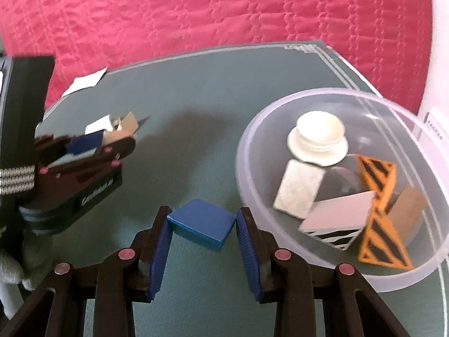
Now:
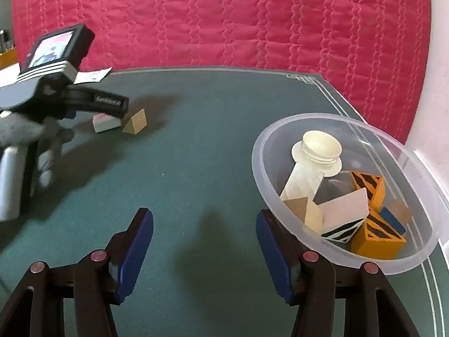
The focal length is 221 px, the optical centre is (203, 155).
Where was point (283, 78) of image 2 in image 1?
[281, 51]
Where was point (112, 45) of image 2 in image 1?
[103, 45]
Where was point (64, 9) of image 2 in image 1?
[49, 21]
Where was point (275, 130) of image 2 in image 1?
[266, 116]
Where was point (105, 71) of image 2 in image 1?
[101, 72]
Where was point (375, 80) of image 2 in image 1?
[381, 40]
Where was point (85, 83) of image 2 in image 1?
[82, 89]
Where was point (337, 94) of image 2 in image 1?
[341, 60]
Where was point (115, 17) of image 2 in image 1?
[100, 17]
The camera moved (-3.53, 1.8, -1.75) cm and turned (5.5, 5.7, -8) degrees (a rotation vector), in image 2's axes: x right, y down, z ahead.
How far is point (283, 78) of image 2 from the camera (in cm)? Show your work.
In image 1: (281, 51)
Lens distortion: too large to triangulate
Depth ≈ 49.9 cm
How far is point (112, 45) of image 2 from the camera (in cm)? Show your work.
In image 1: (103, 45)
Lens distortion: too large to triangulate
Depth ≈ 61.4 cm
